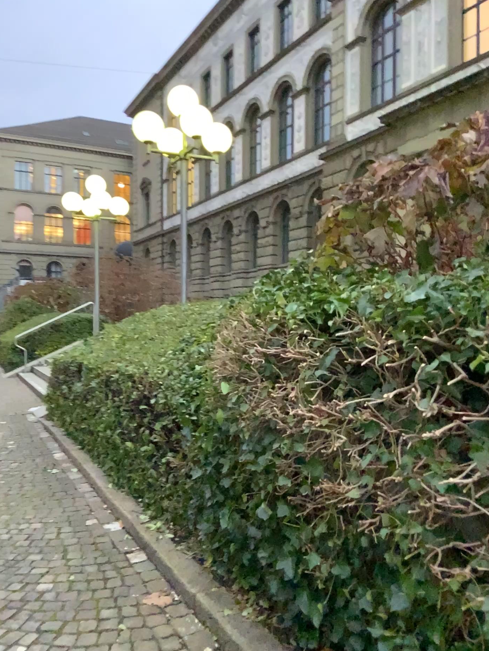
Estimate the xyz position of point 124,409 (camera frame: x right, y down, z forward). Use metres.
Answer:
(-0.99, 0.69, 4.62)

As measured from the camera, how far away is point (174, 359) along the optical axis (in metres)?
4.32

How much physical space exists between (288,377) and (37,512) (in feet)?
8.22

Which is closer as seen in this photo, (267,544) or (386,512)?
(386,512)

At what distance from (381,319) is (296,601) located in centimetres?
118

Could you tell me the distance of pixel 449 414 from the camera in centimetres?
172

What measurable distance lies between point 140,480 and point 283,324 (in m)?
2.00

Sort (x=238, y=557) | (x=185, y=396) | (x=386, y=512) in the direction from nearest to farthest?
(x=386, y=512) < (x=238, y=557) < (x=185, y=396)

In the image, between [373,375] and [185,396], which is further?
[185,396]

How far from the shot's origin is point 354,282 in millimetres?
2427

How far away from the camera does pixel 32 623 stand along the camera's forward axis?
264cm

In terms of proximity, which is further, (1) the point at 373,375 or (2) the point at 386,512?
(1) the point at 373,375

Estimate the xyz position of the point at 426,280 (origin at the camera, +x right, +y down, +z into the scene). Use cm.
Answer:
(65, -16, 200)

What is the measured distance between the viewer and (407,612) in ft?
5.26

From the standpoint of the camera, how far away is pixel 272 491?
2.34 meters

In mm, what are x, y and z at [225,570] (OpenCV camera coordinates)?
(-96, 1216, 2778)

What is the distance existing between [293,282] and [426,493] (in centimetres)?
141

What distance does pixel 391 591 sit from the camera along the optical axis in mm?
1674

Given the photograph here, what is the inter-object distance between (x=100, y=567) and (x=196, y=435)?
984 millimetres

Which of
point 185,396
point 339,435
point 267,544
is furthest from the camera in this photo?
point 185,396

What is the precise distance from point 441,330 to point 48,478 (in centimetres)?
401

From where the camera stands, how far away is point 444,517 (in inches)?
65.4

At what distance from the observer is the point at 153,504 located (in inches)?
147
